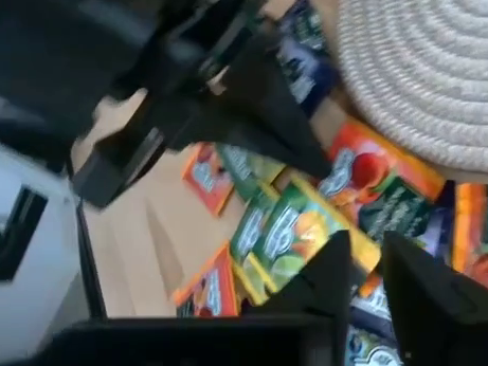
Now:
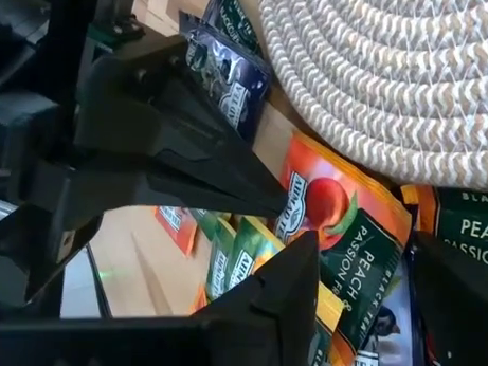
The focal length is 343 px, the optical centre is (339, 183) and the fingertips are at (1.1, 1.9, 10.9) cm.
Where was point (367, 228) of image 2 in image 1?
[403, 189]
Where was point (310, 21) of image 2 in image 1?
[383, 44]
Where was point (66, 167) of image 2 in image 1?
[193, 99]
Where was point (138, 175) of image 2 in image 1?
[236, 123]
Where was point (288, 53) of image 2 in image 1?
[358, 63]
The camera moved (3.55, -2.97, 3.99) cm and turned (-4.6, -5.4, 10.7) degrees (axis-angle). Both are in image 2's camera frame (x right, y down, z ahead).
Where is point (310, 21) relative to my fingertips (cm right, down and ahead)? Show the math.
In image 1: (383, 44)
Lens distortion: small
Without the rotation = (383, 44) rotated by (4.6, 5.4, -10.7) degrees = (388, 0)
Disparity in x = 388 - 310 = 78 px
Pixels from centre = 388 - 339 = 49 px
Depth = (focal length * move right - pixels from centre * move ahead) / disparity = (343 * 3.55 - 49 * 3.99) / 78 = (1217.65 - 195.51) / 78 = 1022.14 / 78 = 13.1 cm
Right of the camera = (x - centre x) * depth / focal length = (310 - 339) * 13.1 / 343 = -1.1 cm
Down from the camera = (y - centre y) * depth / focal length = (21 - 183) * 13.1 / 343 = -6.2 cm
From the fingertips = (right, down, depth) - fingertips = (-1.1, -6.2, 13.1) - (1.1, 1.9, 10.9) = (-2.2, -8.1, 2.2) cm
Between the fingers? no
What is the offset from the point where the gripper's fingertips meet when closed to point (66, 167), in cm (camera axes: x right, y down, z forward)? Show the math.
In image 1: (193, 99)
Lens distortion: small
Without the rotation = (193, 99) rotated by (4.6, 5.4, -10.7) degrees = (212, 98)
Disparity in x = 212 - 66 = 146 px
Pixels from centre = 212 - 339 = -127 px
Depth = (focal length * move right - pixels from centre * move ahead) / disparity = (343 * 3.55 - (-127) * 3.99) / 146 = (1217.65 - (-506.73)) / 146 = 1724.38 / 146 = 11.8 cm
Right of the camera = (x - centre x) * depth / focal length = (66 - 339) * 11.8 / 343 = -9.4 cm
Down from the camera = (y - centre y) * depth / focal length = (167 - 183) * 11.8 / 343 = -0.6 cm
From the fingertips = (right, down, depth) - fingertips = (-9.4, -0.6, 11.8) - (1.1, 1.9, 10.9) = (-10.5, -2.5, 0.9) cm
Between the fingers? no
